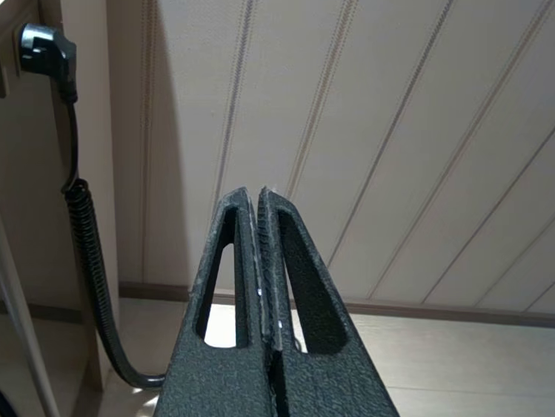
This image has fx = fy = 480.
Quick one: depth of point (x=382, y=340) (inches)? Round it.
45

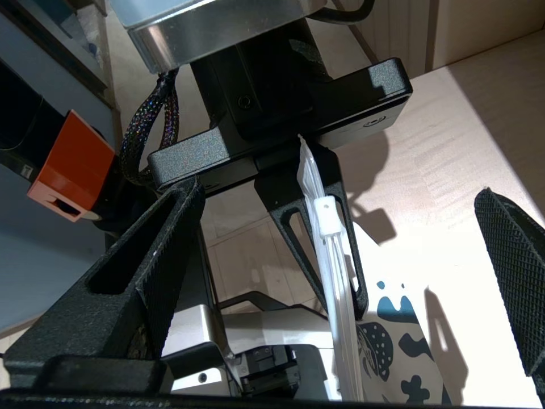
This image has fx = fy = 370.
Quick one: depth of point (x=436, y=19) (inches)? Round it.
13

